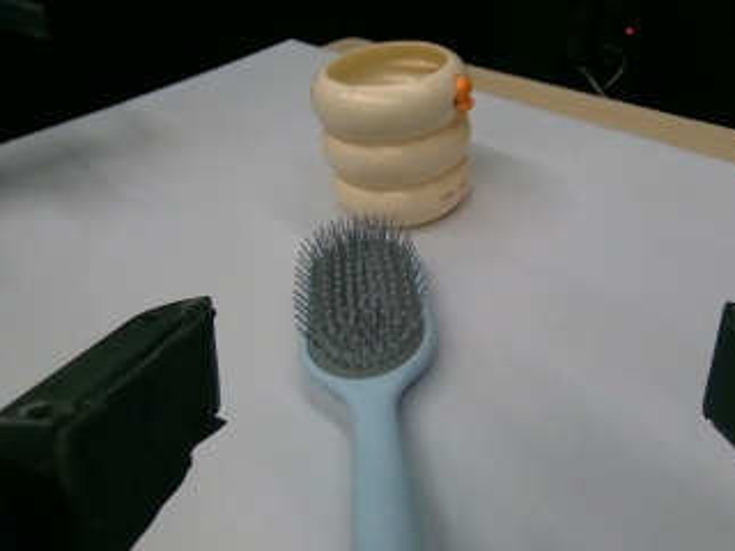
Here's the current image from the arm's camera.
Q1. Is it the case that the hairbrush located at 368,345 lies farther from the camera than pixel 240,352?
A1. no

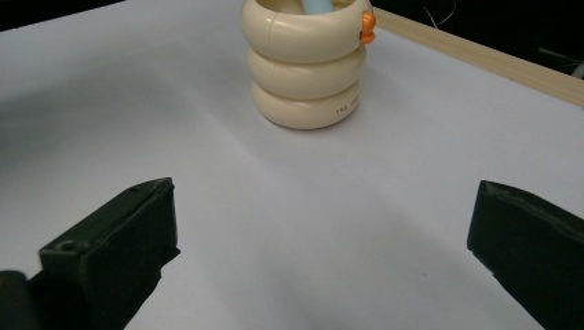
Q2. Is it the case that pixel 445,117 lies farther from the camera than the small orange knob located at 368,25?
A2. yes

